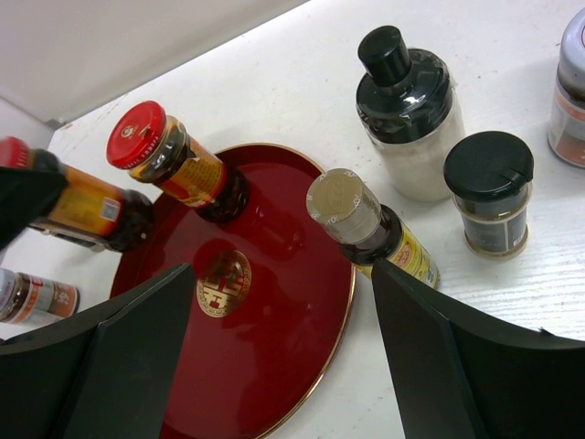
Operator: I need the actual distance from the beige-capped dark bottle near (x=366, y=228) to the black-capped dark jar near (x=490, y=165), not the on-screen one. I need it in millimeters. A rough figure will do. Leave out the unit.
Robot: 73
Operator: Is the black-capped dark jar near (x=490, y=165) small enough across to fit a 66 millimeters opening?
Robot: yes
Operator: Which one's further back, the tray or the black-capped dark jar near (x=490, y=165)?
Robot: tray
